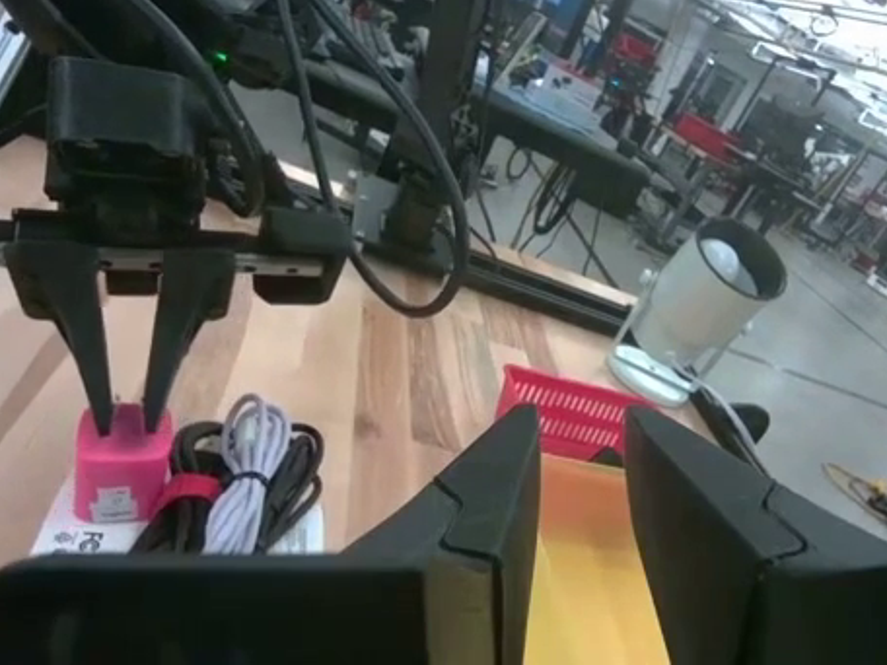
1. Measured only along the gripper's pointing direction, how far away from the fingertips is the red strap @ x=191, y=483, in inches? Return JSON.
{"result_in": 5.2}
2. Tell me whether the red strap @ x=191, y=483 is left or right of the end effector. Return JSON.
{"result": "left"}
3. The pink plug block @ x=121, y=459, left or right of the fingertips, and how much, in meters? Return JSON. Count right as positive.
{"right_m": -0.174}
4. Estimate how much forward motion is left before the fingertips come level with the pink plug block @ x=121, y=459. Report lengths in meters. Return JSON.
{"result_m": 0.121}
